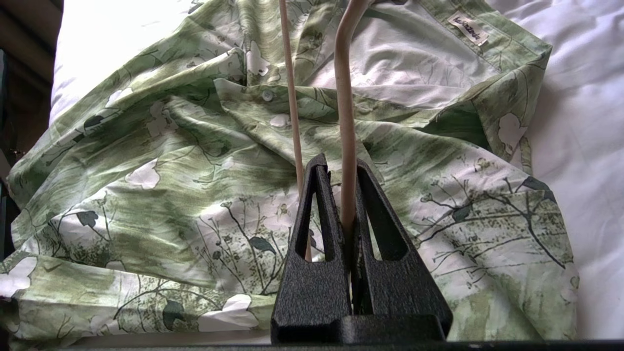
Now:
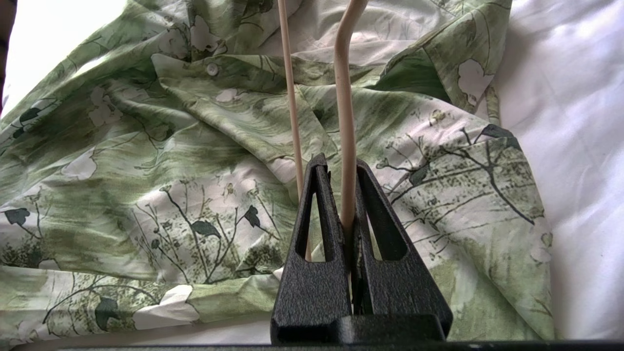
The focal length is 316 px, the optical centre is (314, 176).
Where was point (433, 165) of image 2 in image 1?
[475, 207]
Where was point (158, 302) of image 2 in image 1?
[220, 308]
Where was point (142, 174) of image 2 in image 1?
[201, 188]
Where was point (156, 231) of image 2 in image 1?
[218, 243]
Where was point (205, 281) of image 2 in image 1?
[261, 292]
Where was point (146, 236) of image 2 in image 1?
[208, 247]
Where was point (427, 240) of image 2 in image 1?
[465, 270]
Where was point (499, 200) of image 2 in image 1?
[535, 244]
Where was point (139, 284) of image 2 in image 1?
[199, 290]
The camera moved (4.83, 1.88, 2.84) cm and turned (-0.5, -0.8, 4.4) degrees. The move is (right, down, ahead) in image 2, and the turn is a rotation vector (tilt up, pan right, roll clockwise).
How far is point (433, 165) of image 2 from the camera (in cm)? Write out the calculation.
Same point in image 1: (475, 207)
Lens distortion: small
With the camera's turn undone = (475, 207) rotated by (0.5, 0.8, -4.4) degrees = (482, 192)
Disparity in x = 482 − 433 = 49 px
Pixels from centre = 482 − 314 = 168 px
Depth = (focal length × move right − pixels from centre × move ahead) ÷ disparity = (316 × 4.83 − 168 × 2.84) ÷ 49 = (1526.28 − 477.12) ÷ 49 = 1049.16 ÷ 49 = 21.4 cm
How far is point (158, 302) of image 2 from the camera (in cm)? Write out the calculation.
Same point in image 1: (220, 308)
Lens distortion: small
With the camera's turn undone = (220, 308) rotated by (0.5, 0.8, -4.4) degrees = (235, 311)
Disparity in x = 235 − 158 = 77 px
Pixels from centre = 235 − 314 = -79 px
Depth = (focal length × move right − pixels from centre × move ahead) ÷ disparity = (316 × 4.83 − (-79) × 2.84) ÷ 77 = (1526.28 − (-224.36)) ÷ 77 = 1750.64 ÷ 77 = 22.7 cm
